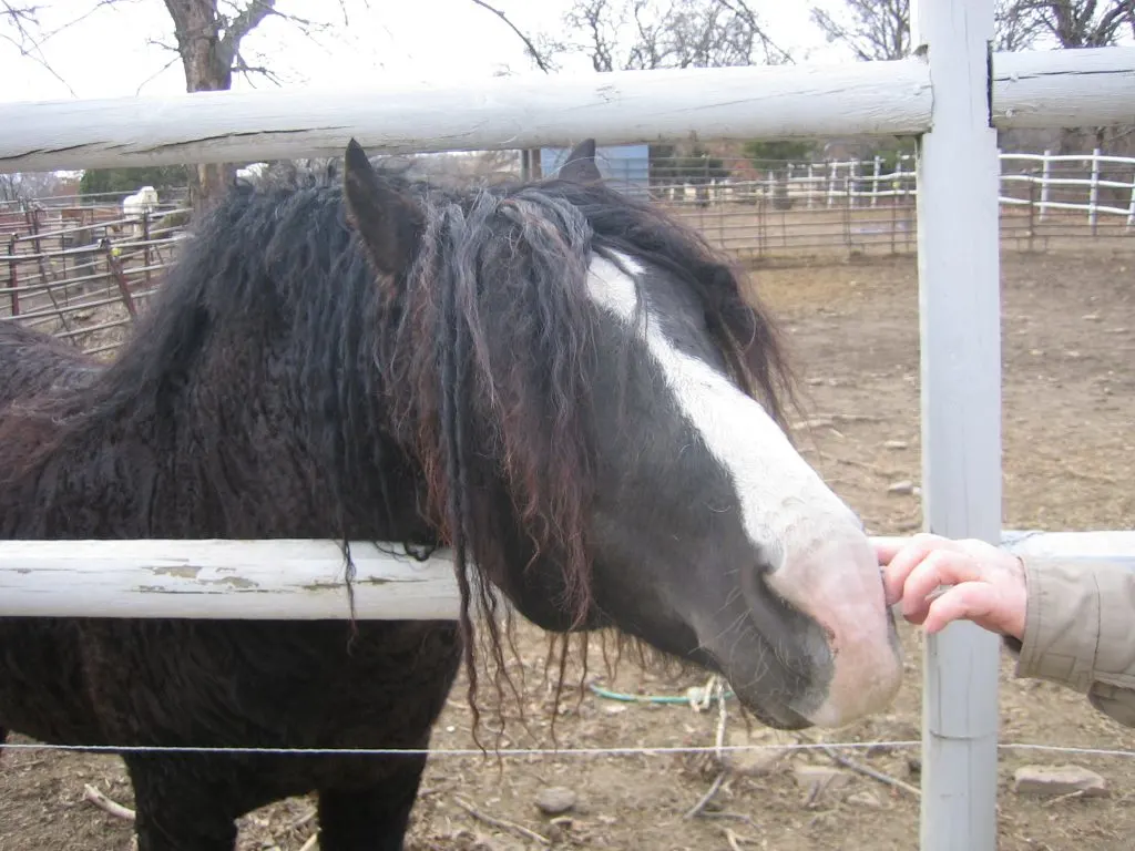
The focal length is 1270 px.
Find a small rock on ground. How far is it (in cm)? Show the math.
Location: (1057, 781)
Edge pixels: (1012, 778), (1106, 785)
Apparent size = √((1106 − 1012)² + (785 − 778)²) = 94 px
True size ≈ 14.3 cm
Depth = focal length × true size / apparent size = 1270 × 14.3 / 94 = 193.2 cm
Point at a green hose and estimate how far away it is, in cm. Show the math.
Location: (651, 697)
Edge pixels: (588, 687), (732, 697)
Apparent size = √((732 − 588)² + (697 − 687)²) = 144 px
True size ≈ 26.3 cm
Depth = focal length × true size / apparent size = 1270 × 26.3 / 144 = 232.0 cm
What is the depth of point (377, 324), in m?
1.154
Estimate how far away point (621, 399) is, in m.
1.028
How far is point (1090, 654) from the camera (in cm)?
99.5
